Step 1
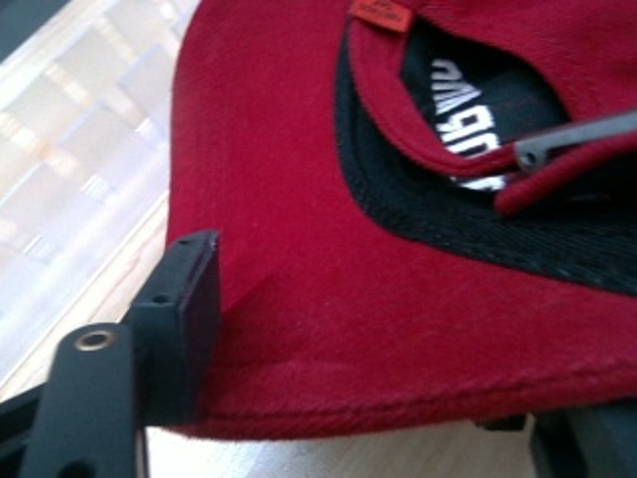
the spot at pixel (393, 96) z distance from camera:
18.2cm.
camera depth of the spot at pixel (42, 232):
18.6cm.
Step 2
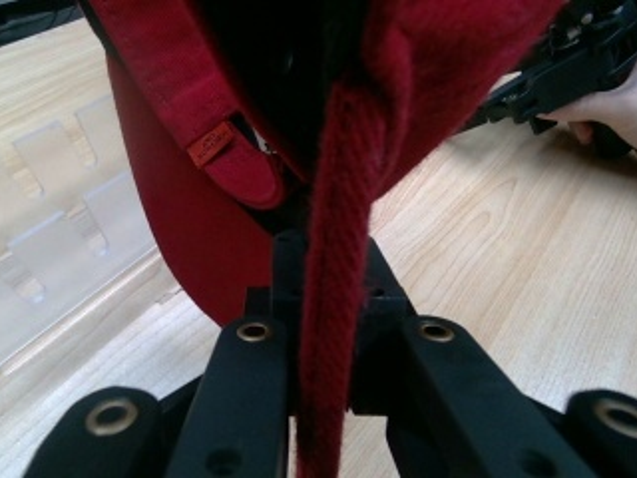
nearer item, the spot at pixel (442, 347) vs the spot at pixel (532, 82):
The spot at pixel (442, 347).
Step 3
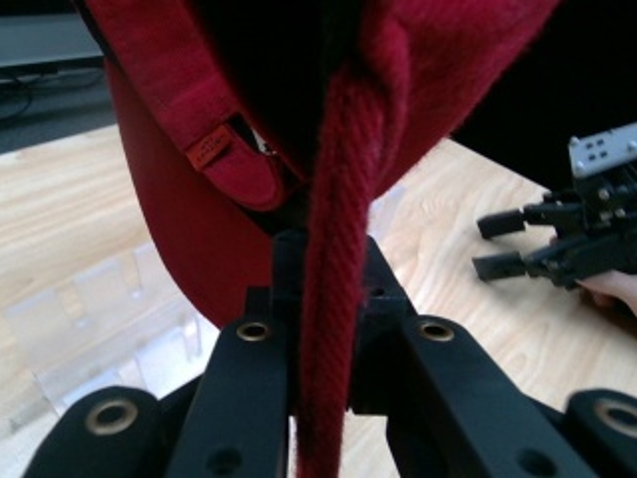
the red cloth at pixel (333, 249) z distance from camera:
6.1cm.
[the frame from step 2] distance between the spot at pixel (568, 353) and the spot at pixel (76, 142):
30.8cm.
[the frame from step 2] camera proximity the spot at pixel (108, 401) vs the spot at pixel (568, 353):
The spot at pixel (108, 401).
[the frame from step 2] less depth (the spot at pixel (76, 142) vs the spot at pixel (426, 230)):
The spot at pixel (76, 142).
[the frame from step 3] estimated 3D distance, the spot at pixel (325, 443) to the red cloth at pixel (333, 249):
3.5cm.
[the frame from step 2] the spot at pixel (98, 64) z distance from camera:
39.8cm.
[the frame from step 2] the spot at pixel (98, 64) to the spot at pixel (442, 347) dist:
44.4cm.
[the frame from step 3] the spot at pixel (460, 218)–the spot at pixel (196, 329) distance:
33.8cm.
